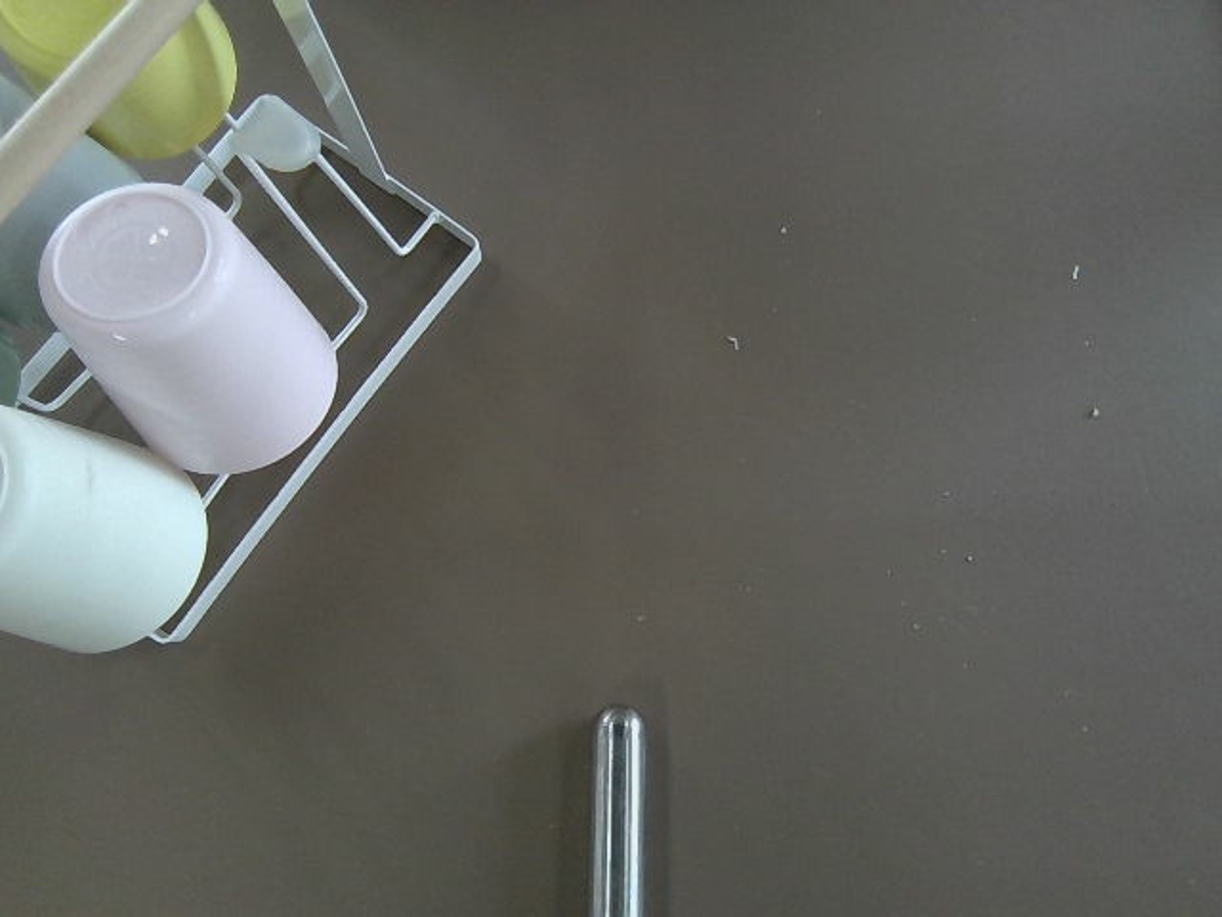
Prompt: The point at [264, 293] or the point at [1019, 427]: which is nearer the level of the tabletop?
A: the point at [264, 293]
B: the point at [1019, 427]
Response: B

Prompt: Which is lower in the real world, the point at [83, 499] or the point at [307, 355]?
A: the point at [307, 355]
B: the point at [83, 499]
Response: A

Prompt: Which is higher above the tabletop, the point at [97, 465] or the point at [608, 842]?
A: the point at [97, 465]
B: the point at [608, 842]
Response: A

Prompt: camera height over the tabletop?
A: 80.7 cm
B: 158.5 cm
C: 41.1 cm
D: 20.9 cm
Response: C

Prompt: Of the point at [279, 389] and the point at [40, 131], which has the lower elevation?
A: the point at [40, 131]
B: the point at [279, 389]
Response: B

